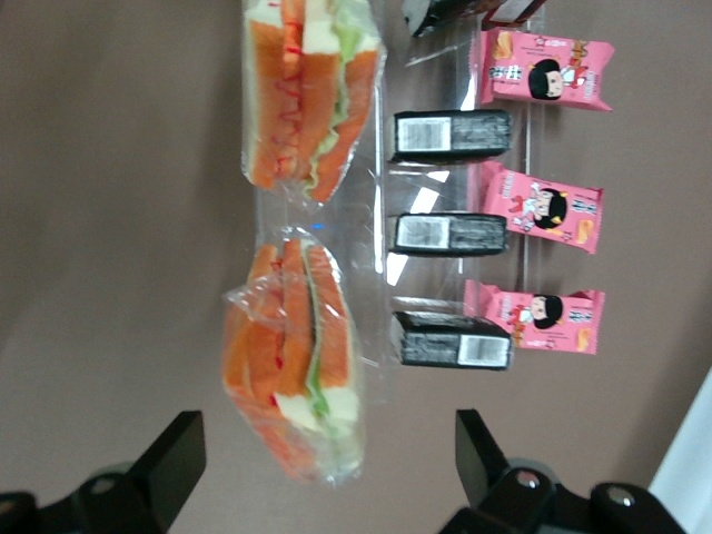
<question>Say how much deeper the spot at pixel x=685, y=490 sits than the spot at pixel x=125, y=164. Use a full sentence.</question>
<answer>The range offset of the spot at pixel x=685, y=490 beyond the spot at pixel x=125, y=164 is 4 inches.</answer>
